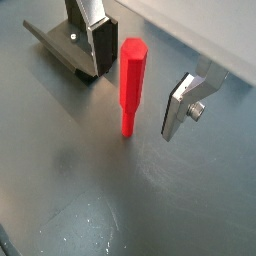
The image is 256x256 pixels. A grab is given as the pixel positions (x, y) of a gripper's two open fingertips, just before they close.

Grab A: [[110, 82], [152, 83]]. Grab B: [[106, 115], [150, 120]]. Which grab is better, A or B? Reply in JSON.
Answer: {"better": "A", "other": "misses"}

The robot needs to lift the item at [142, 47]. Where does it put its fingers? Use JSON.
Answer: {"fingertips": [[108, 79], [154, 86]]}

